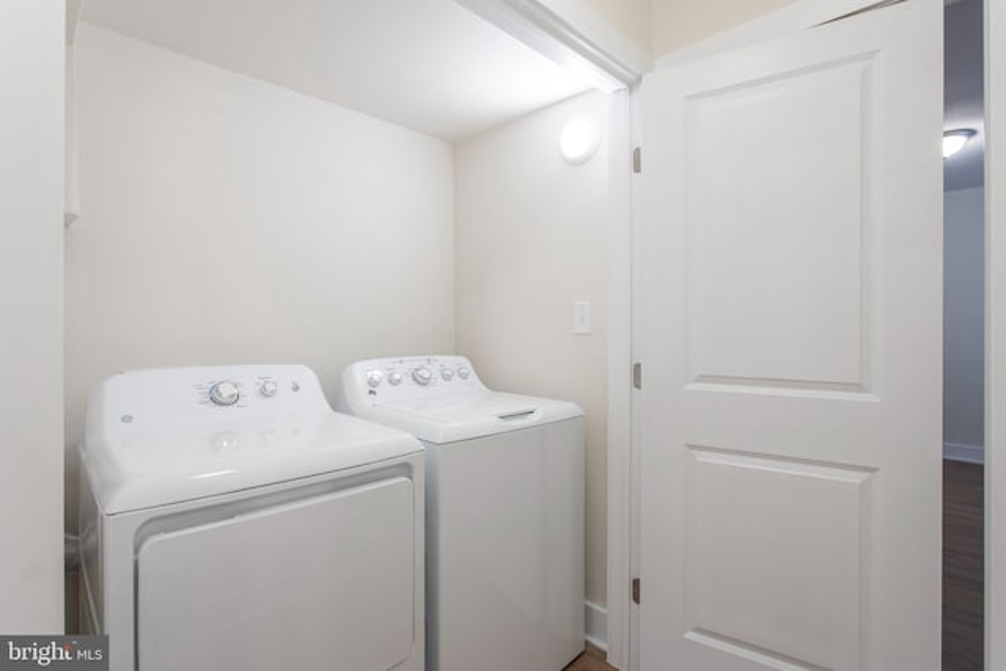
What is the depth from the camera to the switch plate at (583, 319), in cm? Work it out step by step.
Edges: (582, 300), (582, 334)
Real size parallel to the image plane ≈ 13.7 cm
Size in the image = 334 - 300 = 34 px
Focal length ≈ 490 px
Distance = focal length × real size / size in the image = 490 × 13.7 / 34 = 197.4 cm
